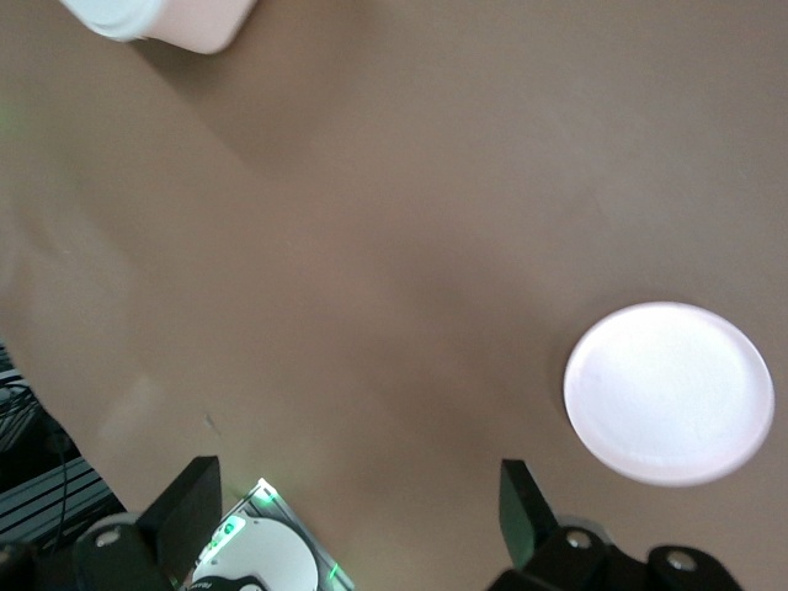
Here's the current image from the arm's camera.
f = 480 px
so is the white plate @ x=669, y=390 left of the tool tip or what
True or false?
false

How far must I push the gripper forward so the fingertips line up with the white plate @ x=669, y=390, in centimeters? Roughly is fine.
31

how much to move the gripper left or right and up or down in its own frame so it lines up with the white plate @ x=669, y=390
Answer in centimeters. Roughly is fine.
right: 29 / down: 7

